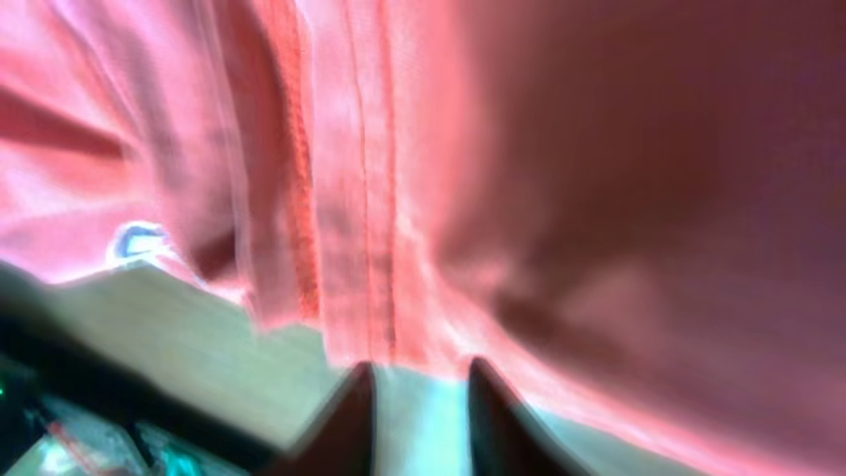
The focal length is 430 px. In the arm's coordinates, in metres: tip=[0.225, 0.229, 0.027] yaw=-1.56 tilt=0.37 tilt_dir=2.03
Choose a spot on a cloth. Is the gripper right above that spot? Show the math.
Cloth: at (518, 183)
Spot straight below the gripper: (464, 283)
Gap right in the image: about 0.011 m
Gap up in the image: about 0.035 m
Image right, in the arm's axes = (cos(yaw), sin(yaw)) = (cos(-1.56), sin(-1.56)) = (0.011, -1.000)
Image up, in the arm's axes = (-sin(yaw), cos(yaw)) = (1.000, 0.011)
Move = gap right * image right + gap up * image up = 0.011 * (0.011, -1.000) + 0.035 * (1.000, 0.011) = (0.035, -0.011) m
Target = tip + move = (0.225, 0.229) + (0.035, -0.011) = (0.260, 0.218) m
Length of the move = sqrt(0.035^2 + (-0.011)^2) = 0.037 m
Lined up (within 0.02 m)? 0.037 >= 0.02, so no
